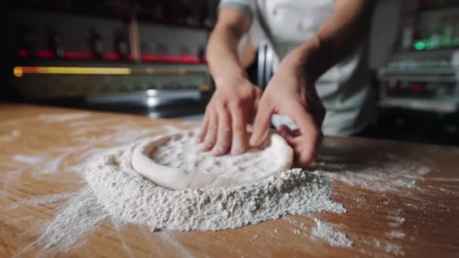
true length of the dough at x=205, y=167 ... 10 in
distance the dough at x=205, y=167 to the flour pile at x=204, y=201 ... 5 in
